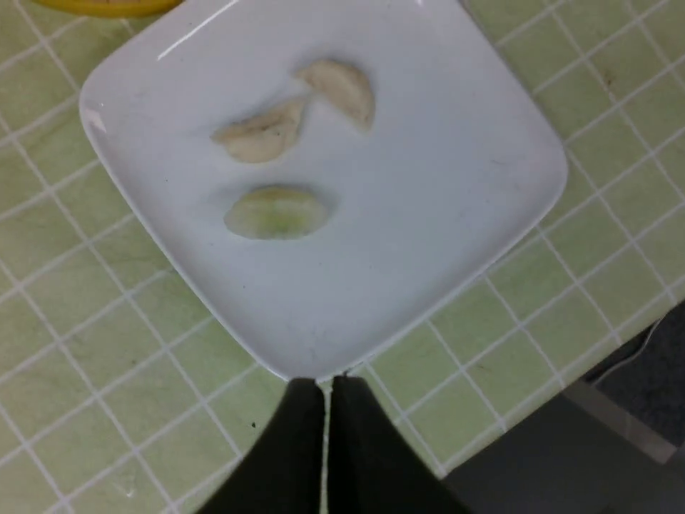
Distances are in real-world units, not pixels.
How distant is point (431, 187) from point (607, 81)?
0.145 m

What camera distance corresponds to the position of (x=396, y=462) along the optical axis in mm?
85

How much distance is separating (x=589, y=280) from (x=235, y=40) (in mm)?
275

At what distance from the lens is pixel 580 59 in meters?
0.444

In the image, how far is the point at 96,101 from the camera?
14.55 inches

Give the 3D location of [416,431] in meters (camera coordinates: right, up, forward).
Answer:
(0.046, -0.109, 0.403)

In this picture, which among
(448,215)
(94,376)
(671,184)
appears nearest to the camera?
(94,376)

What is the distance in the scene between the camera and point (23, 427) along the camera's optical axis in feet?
1.207

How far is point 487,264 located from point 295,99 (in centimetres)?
15.7

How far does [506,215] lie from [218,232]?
0.181m

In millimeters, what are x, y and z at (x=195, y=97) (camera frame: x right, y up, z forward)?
(-91, 98, 394)

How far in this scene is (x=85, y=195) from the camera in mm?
386

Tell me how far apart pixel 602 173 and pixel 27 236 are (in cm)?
36.8

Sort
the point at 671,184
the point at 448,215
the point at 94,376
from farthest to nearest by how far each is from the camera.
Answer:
1. the point at 671,184
2. the point at 448,215
3. the point at 94,376

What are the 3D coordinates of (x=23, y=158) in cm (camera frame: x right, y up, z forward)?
(-19.2, 5.9, 38.2)

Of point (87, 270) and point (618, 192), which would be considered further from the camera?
point (618, 192)

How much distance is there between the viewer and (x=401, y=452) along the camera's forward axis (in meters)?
0.088

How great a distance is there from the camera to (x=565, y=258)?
430 millimetres

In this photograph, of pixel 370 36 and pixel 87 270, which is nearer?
pixel 87 270

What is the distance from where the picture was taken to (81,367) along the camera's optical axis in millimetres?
376

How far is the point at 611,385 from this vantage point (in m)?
1.190

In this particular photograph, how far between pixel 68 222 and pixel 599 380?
41.26 inches

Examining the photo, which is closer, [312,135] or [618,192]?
[312,135]
